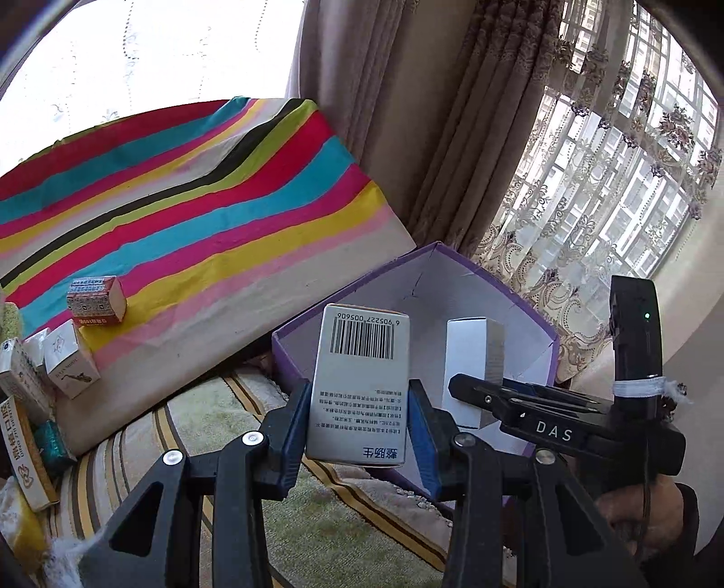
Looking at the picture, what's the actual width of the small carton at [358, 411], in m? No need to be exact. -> 0.04 metres or so.
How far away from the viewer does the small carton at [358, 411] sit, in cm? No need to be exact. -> 10 centimetres from the camera.
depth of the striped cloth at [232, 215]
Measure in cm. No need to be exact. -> That's 34 centimetres.
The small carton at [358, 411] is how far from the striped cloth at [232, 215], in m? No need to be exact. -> Looks like 0.34 metres.
